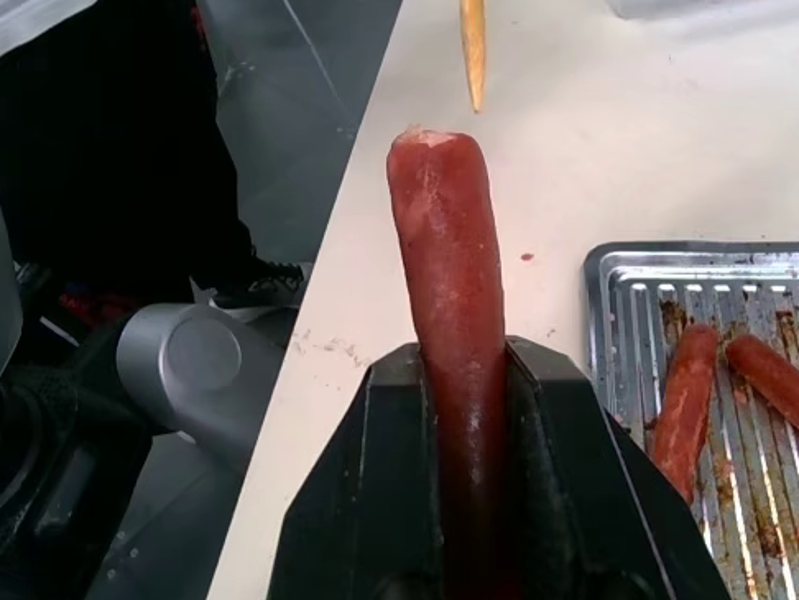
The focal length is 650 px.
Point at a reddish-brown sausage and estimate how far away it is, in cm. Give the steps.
Position in the image: (681, 429)
Edge pixels: (663, 407), (708, 416)
Apparent span = sqrt((708 - 663)**2 + (416 - 407)**2) = 46 px
Real span ~ 1.6 cm
Distance = focal length * real span / apparent span = 650 * 1.6 / 46 = 22.6 cm
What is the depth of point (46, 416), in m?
0.363
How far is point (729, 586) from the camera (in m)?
0.215
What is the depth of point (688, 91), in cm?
37.8
